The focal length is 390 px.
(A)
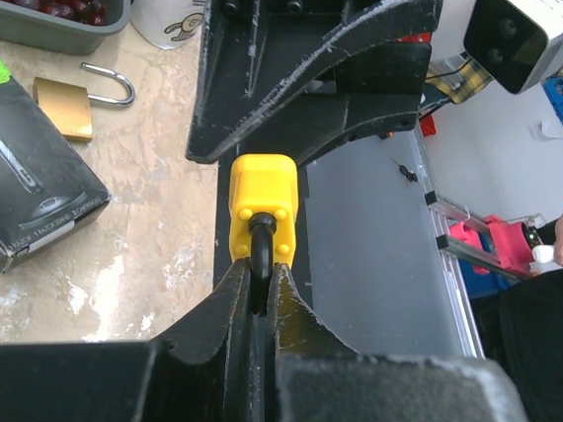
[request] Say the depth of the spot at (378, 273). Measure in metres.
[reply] 0.66
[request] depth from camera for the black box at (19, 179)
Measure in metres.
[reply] 0.31
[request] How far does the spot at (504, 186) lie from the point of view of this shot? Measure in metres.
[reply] 2.41
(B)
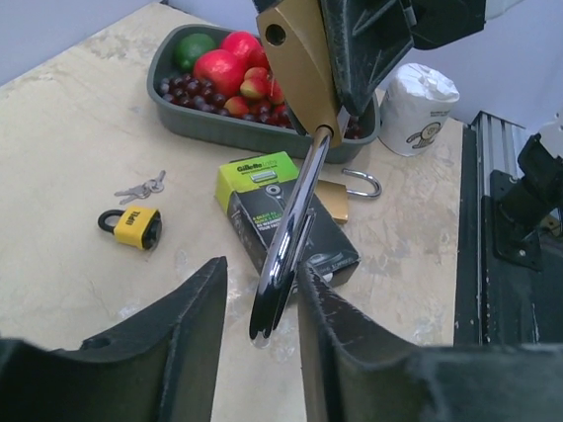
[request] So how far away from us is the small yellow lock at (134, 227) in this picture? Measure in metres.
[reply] 0.42
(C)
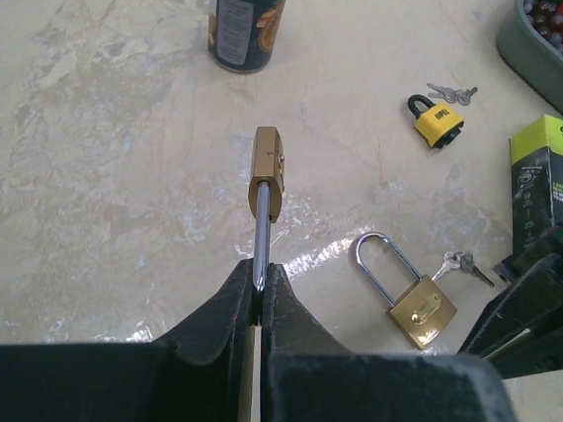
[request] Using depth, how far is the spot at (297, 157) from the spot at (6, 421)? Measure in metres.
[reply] 0.38
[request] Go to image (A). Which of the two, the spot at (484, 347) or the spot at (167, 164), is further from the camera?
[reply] spot at (484, 347)
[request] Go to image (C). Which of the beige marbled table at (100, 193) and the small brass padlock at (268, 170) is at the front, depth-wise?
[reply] small brass padlock
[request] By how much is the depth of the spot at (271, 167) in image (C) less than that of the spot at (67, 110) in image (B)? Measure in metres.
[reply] 0.42
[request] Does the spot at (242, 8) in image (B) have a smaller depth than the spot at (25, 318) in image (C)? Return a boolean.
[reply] False
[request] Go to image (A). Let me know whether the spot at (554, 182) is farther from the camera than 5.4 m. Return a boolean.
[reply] False
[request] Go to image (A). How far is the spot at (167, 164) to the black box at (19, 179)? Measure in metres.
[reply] 0.18
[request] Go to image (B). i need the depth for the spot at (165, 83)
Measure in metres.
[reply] 0.57
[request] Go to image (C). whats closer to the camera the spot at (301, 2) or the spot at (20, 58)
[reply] spot at (20, 58)
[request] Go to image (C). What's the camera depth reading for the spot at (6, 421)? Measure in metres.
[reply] 0.03
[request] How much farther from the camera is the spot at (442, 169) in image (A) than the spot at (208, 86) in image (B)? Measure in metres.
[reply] 2.14
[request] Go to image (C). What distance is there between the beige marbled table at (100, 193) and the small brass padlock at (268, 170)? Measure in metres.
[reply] 0.26
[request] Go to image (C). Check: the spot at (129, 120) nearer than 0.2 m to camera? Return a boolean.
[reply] False
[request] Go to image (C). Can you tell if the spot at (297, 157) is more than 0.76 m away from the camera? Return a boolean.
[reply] False
